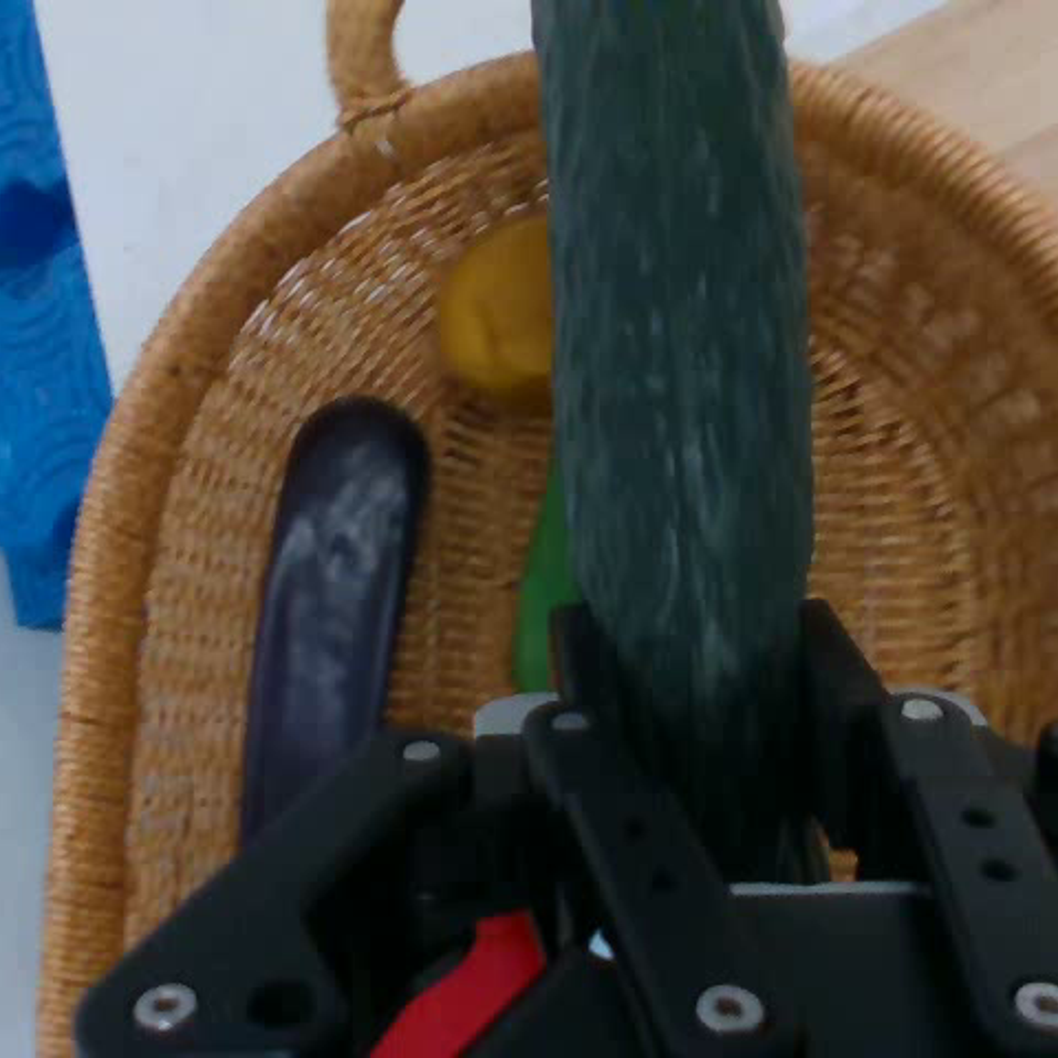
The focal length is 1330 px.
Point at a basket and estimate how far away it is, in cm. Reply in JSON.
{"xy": [190, 660], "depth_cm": 35.1}
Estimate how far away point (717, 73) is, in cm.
16.7
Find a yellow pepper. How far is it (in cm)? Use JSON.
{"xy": [492, 307], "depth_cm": 30.8}
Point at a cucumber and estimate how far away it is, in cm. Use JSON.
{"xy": [684, 397], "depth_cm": 16.7}
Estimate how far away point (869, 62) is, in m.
0.366
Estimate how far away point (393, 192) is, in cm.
33.4
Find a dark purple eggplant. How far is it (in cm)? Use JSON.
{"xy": [331, 609], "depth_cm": 33.5}
